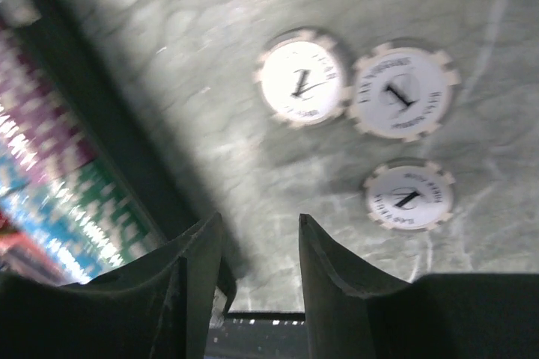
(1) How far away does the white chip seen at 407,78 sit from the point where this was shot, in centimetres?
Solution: 11.8
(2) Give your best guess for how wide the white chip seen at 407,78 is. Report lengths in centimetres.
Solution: 3.5
